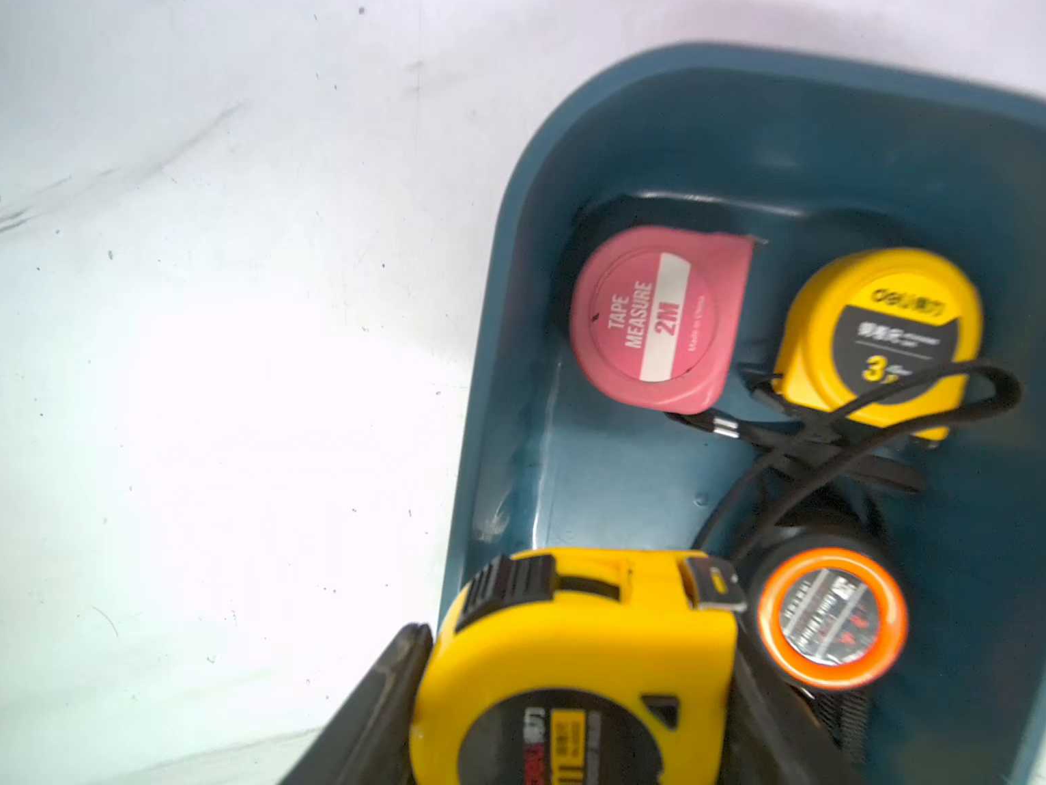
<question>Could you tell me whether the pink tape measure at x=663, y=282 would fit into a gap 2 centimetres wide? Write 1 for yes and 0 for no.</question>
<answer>0</answer>
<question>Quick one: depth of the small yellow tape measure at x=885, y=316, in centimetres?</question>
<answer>14.2 centimetres</answer>
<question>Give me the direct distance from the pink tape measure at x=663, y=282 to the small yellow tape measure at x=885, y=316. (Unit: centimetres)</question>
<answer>6.8 centimetres</answer>
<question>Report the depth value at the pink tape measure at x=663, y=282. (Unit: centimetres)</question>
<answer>14.8 centimetres</answer>
